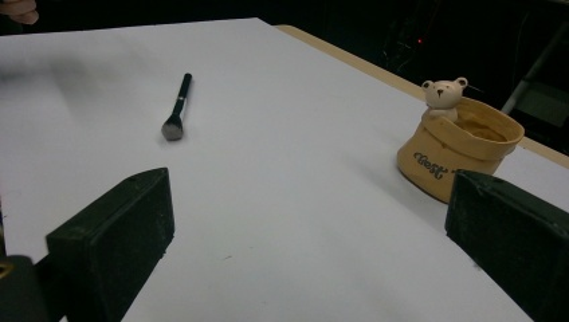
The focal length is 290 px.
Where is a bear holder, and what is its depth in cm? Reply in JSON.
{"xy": [467, 136], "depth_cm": 23.3}
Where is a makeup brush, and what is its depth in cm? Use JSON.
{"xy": [172, 129], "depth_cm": 29.8}
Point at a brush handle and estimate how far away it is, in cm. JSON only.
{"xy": [180, 101], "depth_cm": 34.7}
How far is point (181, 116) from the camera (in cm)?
34.2
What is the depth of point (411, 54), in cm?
193.4
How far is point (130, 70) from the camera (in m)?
0.42
